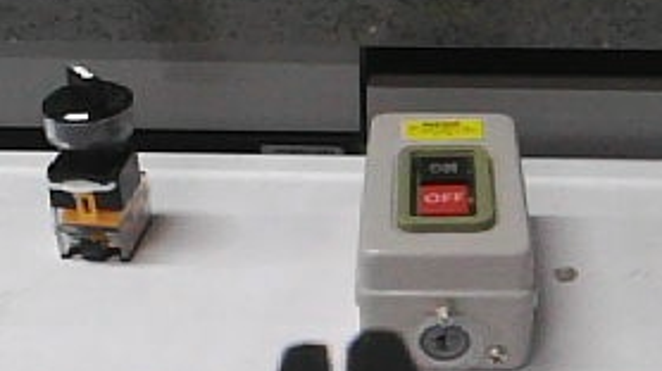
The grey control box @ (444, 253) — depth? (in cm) about 37.5 cm
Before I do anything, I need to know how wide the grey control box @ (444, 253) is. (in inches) about 2.1 in
